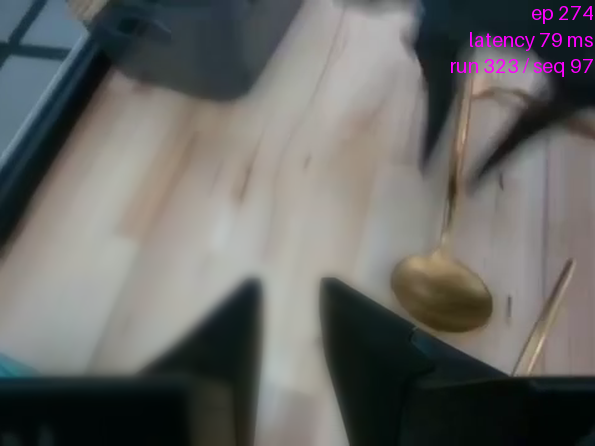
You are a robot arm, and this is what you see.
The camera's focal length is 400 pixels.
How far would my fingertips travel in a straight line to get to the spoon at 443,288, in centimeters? 13.3 cm
